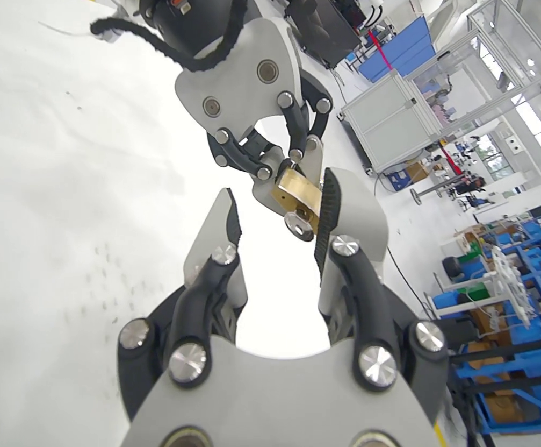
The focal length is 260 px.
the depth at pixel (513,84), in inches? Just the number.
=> 87.3
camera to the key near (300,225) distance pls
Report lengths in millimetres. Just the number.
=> 158
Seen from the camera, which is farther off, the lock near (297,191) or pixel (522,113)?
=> pixel (522,113)
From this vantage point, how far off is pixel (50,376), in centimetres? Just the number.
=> 20.7
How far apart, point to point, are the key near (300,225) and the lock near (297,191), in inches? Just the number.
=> 0.8
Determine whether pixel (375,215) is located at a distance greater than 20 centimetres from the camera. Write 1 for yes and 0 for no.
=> 0
